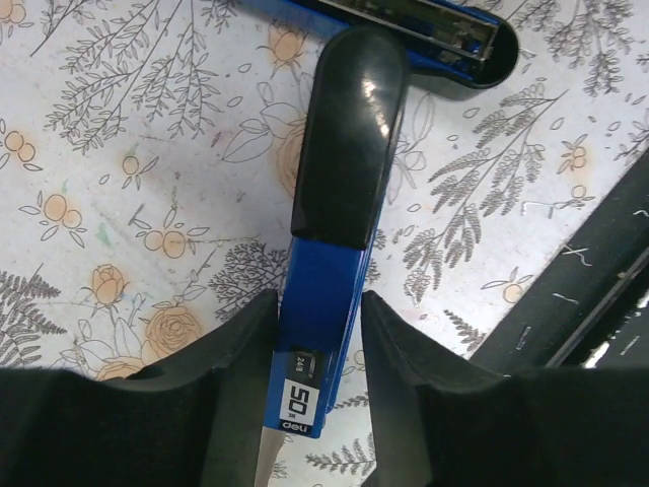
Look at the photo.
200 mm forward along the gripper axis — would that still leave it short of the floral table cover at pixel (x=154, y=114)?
no
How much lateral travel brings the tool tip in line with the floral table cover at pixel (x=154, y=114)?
Looks like 3.0 in to the left.
